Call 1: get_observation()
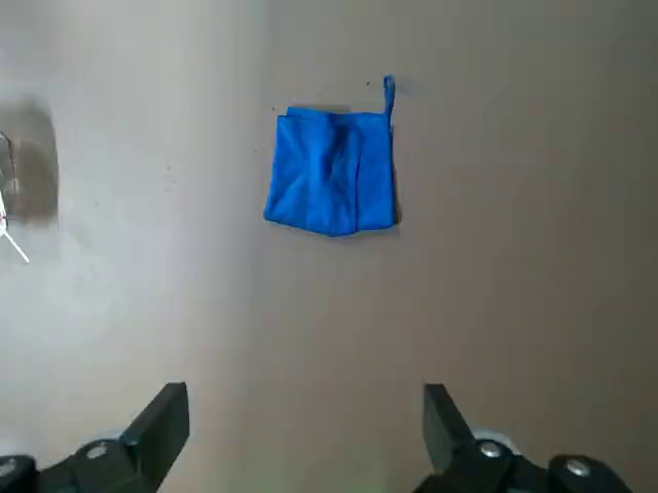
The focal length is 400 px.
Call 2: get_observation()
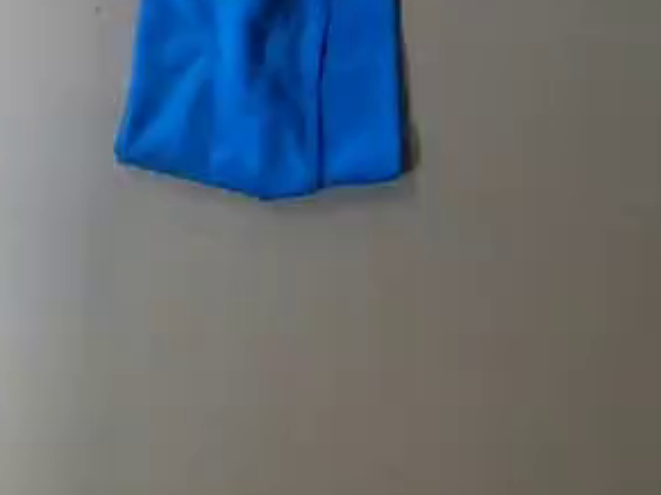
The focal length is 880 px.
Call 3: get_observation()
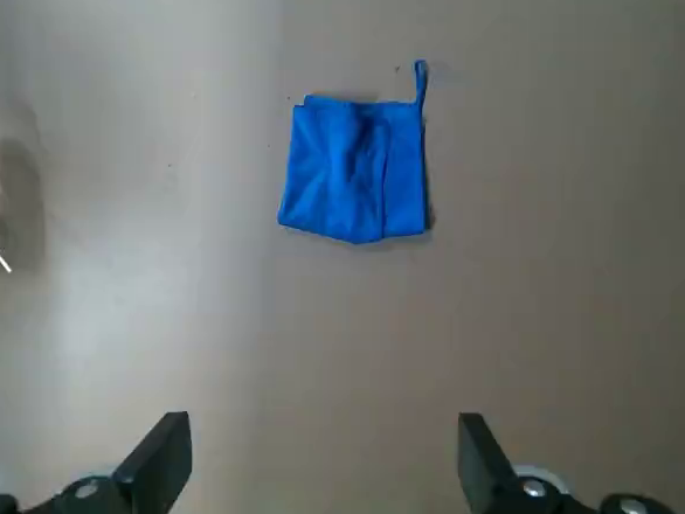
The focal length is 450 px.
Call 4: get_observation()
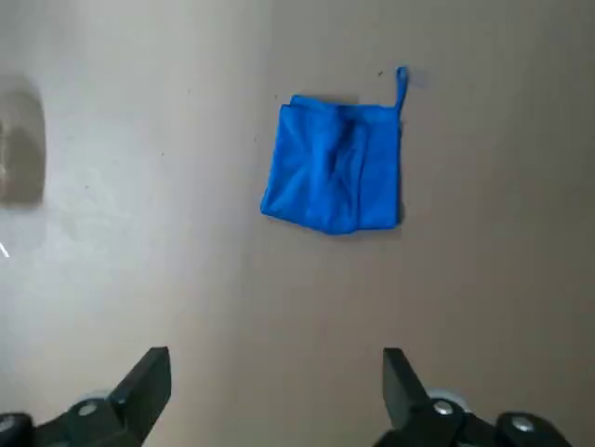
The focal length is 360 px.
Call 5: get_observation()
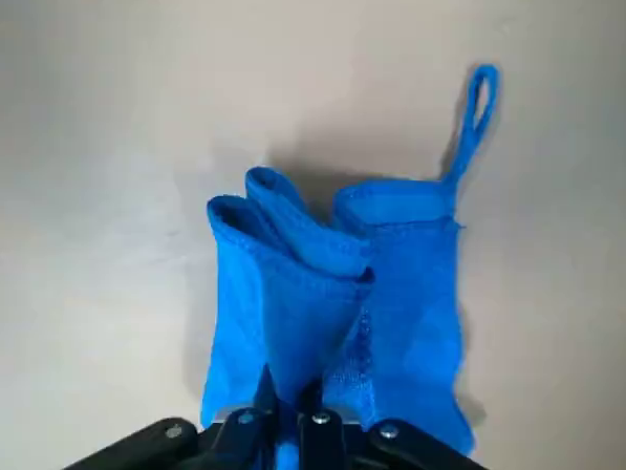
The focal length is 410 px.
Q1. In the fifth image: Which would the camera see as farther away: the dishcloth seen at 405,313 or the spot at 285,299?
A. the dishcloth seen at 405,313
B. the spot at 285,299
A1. A

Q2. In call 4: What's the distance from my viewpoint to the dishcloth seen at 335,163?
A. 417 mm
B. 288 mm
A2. A

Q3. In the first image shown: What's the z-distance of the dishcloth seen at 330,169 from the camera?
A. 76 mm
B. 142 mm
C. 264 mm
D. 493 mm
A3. D

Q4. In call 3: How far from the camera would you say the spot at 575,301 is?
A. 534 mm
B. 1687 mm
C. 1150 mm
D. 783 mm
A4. A

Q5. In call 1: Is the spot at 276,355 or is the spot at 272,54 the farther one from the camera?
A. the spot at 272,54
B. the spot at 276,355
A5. B

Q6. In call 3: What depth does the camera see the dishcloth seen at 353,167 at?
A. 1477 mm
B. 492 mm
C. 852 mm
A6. B

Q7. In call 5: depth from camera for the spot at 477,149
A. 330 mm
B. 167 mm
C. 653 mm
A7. B

